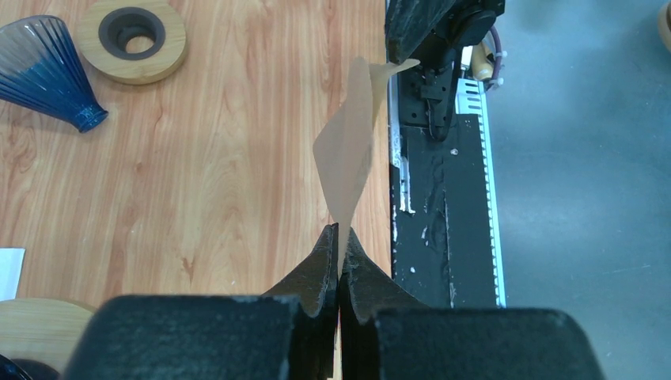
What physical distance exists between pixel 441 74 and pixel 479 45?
8.6cm

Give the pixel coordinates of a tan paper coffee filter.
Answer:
(349, 151)

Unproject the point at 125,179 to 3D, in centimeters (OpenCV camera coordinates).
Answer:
(-21.1, -1.3, 33.1)

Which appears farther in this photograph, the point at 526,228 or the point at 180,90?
the point at 526,228

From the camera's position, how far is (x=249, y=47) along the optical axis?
391 millimetres

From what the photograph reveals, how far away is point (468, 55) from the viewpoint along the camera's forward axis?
448mm

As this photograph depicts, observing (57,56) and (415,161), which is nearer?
(57,56)

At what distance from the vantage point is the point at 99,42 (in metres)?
0.332

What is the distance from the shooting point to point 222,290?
1.067ft

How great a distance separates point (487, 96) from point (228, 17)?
332mm

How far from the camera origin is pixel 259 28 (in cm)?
39.9

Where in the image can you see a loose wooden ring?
(135,40)

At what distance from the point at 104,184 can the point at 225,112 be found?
0.136m

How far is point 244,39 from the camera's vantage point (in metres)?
0.392

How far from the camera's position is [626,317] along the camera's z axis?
40.5 centimetres

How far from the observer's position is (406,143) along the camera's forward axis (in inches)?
15.80

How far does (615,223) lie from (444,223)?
24.0 centimetres

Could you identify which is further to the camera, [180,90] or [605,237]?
[605,237]

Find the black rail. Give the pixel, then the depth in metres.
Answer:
[443,199], 0.392 metres

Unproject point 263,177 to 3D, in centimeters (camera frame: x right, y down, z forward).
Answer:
(-8.2, -1.6, 35.9)
